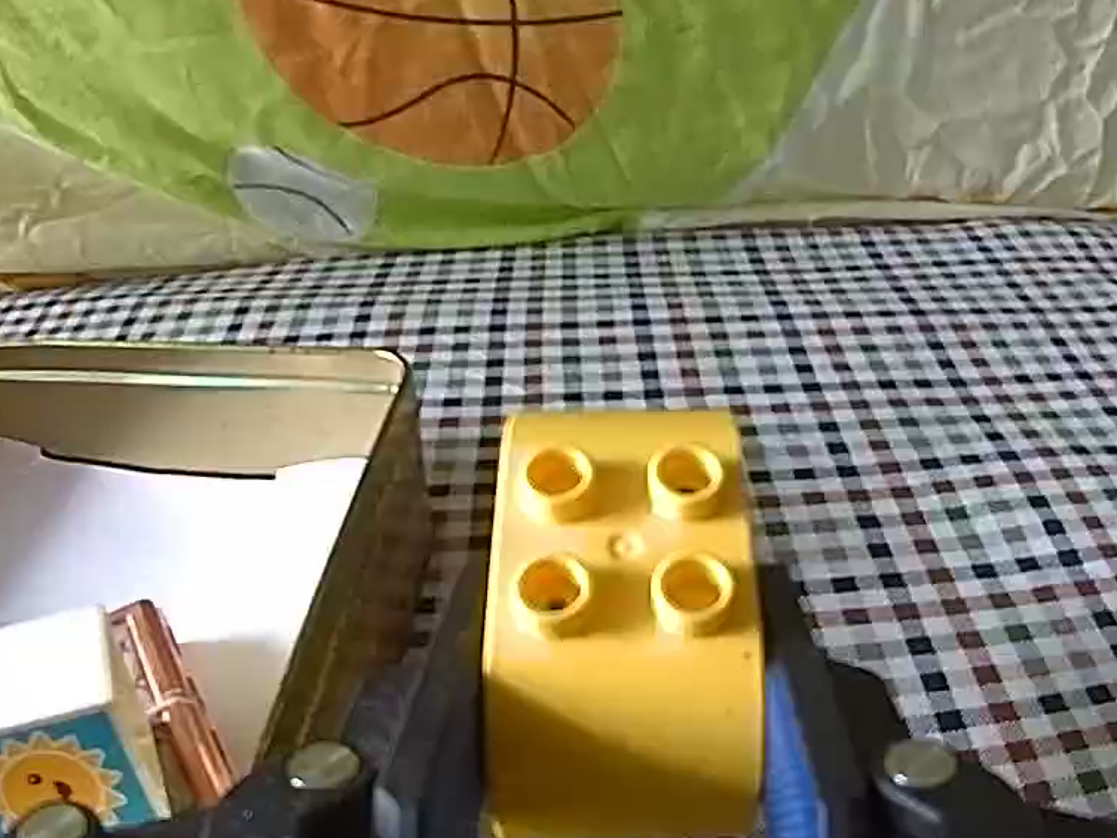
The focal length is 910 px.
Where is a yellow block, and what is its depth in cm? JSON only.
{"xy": [626, 611], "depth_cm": 9.9}
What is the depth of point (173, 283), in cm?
39.3
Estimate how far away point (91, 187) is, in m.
0.363
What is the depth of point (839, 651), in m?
0.211
